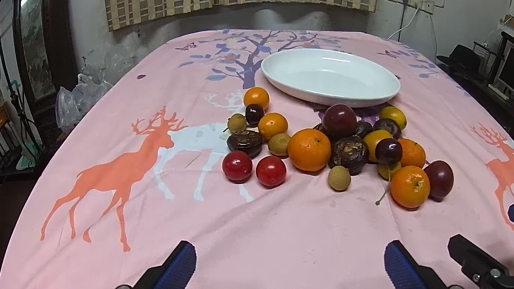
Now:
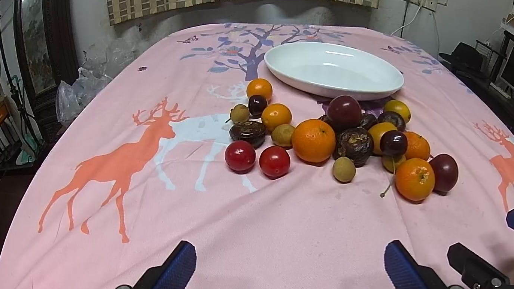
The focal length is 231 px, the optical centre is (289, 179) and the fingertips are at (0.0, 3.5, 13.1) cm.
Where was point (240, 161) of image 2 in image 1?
[237, 170]
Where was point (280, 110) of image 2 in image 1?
[277, 119]
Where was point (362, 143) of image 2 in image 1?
[357, 152]
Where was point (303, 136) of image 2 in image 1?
[298, 146]
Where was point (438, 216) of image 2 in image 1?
[433, 222]
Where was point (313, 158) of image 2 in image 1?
[309, 168]
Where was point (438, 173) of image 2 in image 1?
[433, 180]
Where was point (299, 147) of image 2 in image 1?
[295, 157]
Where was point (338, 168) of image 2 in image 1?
[333, 176]
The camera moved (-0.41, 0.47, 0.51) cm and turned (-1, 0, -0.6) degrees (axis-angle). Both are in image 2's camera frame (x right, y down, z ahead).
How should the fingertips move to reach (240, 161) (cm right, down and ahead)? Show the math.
Match in image 1: (237, 170)
Lens distortion: small
Without the rotation = (237, 170) rotated by (1, 0, 0.6) degrees = (237, 165)
Parallax in y = 165 - 161 = 4 px, too small to triangulate
Depth ≈ 21.8 cm
Right of the camera = (x - centre x) × depth / focal length = (240 - 289) × 21.8 / 231 = -4.6 cm
Down from the camera = (y - centre y) × depth / focal length = (161 - 179) × 21.8 / 231 = -1.7 cm
Offset = (right, down, depth) - fingertips = (-4.6, -1.7, 21.8) - (0.0, 3.5, 13.1) = (-4.6, -5.2, 8.7) cm
Would the fingertips close on that exact spot? no
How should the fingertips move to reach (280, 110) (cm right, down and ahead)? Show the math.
Match in image 1: (277, 119)
Lens distortion: small
Without the rotation = (277, 119) rotated by (1, 0, 0.6) degrees = (278, 115)
Parallax in y = 115 - 110 = 5 px, too small to triangulate
Depth ≈ 25.8 cm
Right of the camera ≈ -1.0 cm
Down from the camera ≈ -8.0 cm
Offset = (right, down, depth) - fingertips = (-1.0, -8.0, 25.8) - (0.0, 3.5, 13.1) = (-1.0, -11.5, 12.7) cm
Would the fingertips close on that exact spot? no
